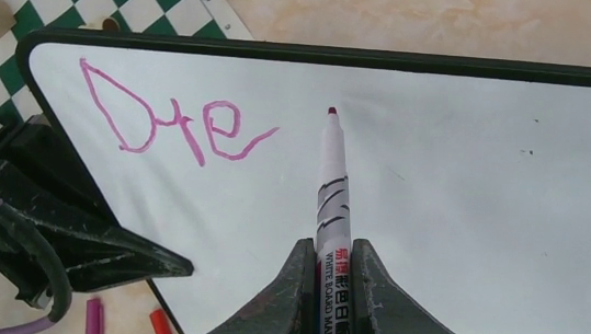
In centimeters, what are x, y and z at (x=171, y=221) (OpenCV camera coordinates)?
(-7.1, 3.2, 28.4)

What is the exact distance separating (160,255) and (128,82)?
0.421 feet

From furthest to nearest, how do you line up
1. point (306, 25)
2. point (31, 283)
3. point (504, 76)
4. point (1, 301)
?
point (1, 301), point (306, 25), point (31, 283), point (504, 76)

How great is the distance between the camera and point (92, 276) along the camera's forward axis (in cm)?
31.3

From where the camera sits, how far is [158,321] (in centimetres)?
44.4

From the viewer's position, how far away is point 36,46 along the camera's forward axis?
213 mm

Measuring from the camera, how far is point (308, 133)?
20.6 cm

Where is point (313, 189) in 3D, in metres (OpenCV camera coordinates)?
(0.009, 0.011, 0.232)

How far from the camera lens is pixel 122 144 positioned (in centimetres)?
24.5

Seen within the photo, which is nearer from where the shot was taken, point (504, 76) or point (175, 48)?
point (504, 76)

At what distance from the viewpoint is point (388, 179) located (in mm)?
212

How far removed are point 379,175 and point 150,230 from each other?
0.507 feet

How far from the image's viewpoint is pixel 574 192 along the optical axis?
7.33 inches

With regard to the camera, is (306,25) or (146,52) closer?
(146,52)

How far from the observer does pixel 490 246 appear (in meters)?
0.225

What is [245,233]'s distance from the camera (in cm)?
27.3

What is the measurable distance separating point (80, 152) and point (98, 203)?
0.143 feet

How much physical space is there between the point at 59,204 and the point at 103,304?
0.220m

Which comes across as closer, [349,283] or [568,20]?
[349,283]

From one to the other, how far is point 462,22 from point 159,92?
28.6cm

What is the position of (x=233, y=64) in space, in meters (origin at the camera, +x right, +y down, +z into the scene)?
(-0.024, -0.040, 0.191)

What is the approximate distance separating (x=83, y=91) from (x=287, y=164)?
0.318ft

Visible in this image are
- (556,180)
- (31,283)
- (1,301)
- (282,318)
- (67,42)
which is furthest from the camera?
(1,301)
